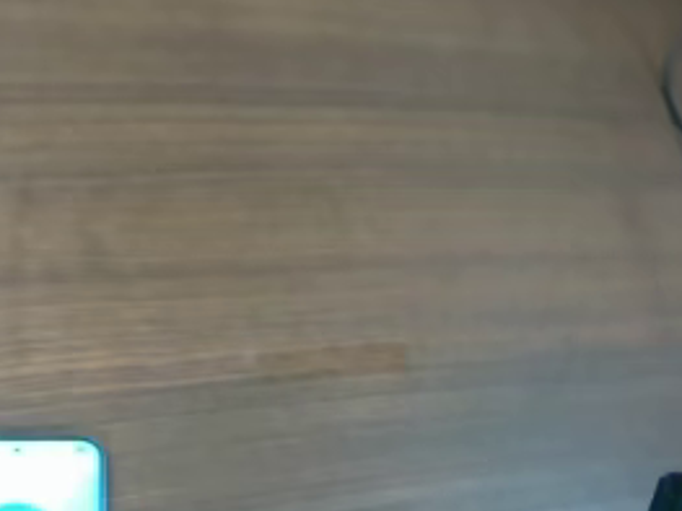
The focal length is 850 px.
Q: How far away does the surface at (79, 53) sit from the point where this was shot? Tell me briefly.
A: 17.0 in from the camera.
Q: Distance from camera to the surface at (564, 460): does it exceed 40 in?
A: no
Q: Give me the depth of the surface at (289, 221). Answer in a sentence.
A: The camera is 17.3 in from the surface at (289, 221).
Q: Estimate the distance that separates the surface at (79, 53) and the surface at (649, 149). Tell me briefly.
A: Around 14.7 in, point to point.
